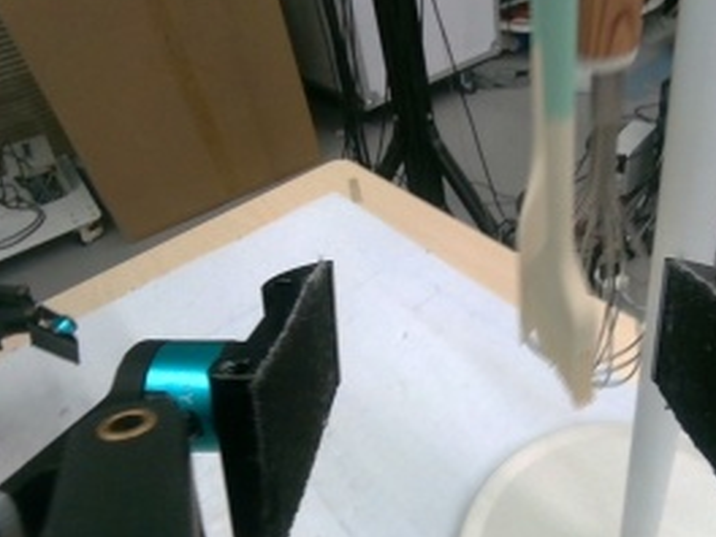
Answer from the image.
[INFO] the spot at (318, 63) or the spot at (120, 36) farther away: The spot at (318, 63)
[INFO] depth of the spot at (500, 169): 2.0 metres
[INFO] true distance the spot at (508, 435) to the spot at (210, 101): 1.8 metres
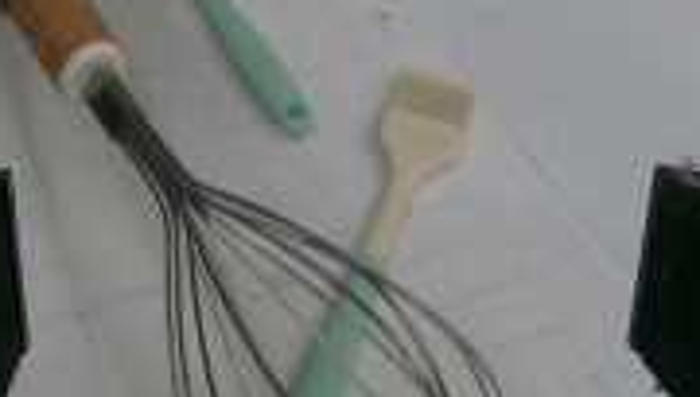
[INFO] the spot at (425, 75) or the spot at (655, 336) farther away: The spot at (425, 75)
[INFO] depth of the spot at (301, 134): 0.3 metres
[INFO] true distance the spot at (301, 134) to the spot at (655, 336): 0.2 metres
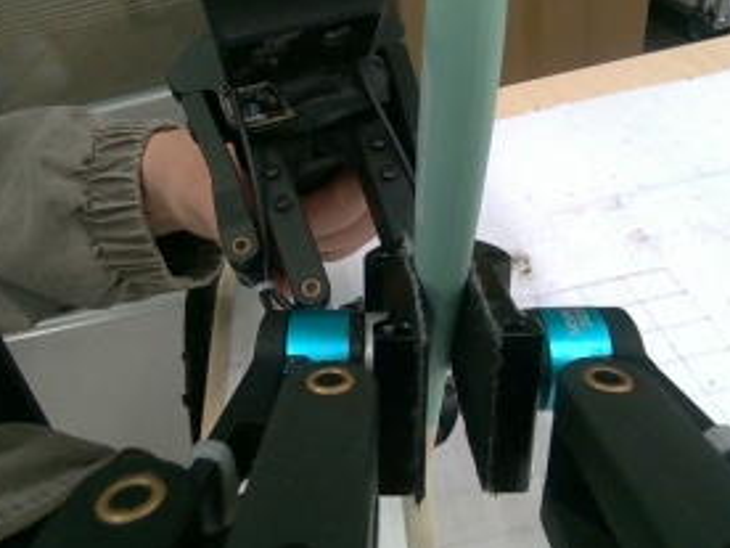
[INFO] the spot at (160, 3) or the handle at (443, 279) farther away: The spot at (160, 3)
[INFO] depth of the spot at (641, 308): 0.3 metres
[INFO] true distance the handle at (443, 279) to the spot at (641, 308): 0.2 metres
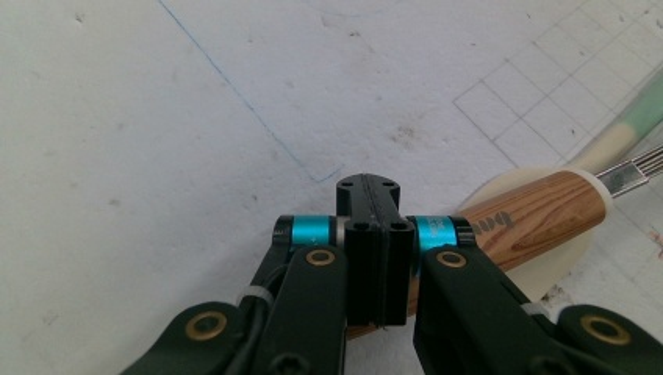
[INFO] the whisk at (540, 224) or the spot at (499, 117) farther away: The spot at (499, 117)
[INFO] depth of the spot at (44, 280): 0.1 metres
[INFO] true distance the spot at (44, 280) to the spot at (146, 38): 0.1 metres
